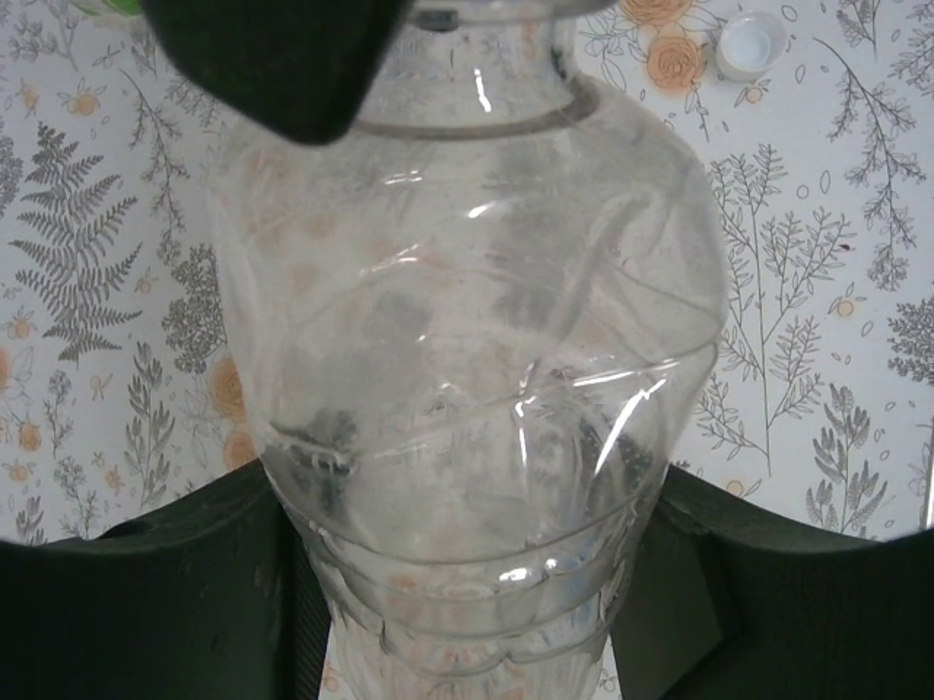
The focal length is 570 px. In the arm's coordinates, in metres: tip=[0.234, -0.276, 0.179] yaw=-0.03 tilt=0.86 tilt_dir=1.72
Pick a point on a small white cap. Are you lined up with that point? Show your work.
Small white cap: at (753, 37)
Going straight down, the gripper lands at: (533, 375)
Offset right in the picture ≈ 0.109 m
Offset up in the picture ≈ 0.170 m
Picture right, in the arm's axes = (cos(yaw), sin(yaw)) = (cos(-0.03), sin(-0.03)) = (1.000, -0.030)
Picture up, in the arm's axes = (-sin(yaw), cos(yaw)) = (0.030, 1.000)
Move = offset right * picture right + offset up * picture up = 0.109 * (1.000, -0.030) + 0.170 * (0.030, 1.000) = (0.114, 0.167) m
Goal = tip + move = (0.234, -0.276) + (0.114, 0.167) = (0.348, -0.109) m
Distance to move = sqrt(0.114^2 + 0.167^2) = 0.202 m
Lined up (within 0.02 m)? 0.202 >= 0.02, so no
